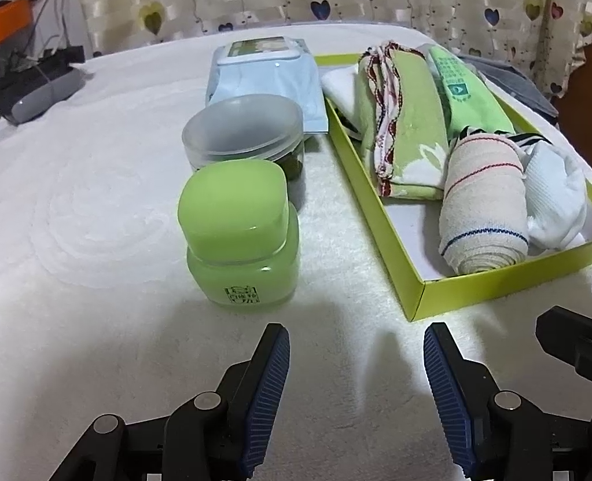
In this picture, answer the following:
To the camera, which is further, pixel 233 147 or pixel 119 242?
pixel 119 242

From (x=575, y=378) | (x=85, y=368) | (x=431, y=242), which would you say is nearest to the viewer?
(x=575, y=378)

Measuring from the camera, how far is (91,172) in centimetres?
27.9

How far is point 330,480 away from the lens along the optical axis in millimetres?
119

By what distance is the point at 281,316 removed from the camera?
0.572 ft

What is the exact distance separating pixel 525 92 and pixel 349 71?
0.653 metres

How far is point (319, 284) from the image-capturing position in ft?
0.610

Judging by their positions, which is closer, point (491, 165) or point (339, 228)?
point (491, 165)

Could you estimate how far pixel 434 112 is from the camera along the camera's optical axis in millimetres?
206

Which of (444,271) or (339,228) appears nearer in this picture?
(444,271)

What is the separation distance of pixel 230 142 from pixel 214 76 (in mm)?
104

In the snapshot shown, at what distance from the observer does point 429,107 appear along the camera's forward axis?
206mm

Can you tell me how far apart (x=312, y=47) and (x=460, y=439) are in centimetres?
49.2

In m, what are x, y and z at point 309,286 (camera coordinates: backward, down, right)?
(-0.185, 0.024, 0.007)

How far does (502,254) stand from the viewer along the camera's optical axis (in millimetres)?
143

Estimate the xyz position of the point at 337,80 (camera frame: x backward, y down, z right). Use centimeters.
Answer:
(-24.3, -11.7, 2.7)

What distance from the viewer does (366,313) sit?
171mm

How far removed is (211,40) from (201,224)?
49.0 cm

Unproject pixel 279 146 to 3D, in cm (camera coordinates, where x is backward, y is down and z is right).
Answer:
(-17.7, -4.8, -0.9)

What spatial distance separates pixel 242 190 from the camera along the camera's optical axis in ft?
0.491

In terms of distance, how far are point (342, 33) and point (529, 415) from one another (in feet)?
1.853

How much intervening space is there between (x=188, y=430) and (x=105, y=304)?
145 millimetres

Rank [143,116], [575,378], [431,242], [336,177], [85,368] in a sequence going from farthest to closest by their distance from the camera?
[143,116]
[336,177]
[431,242]
[85,368]
[575,378]
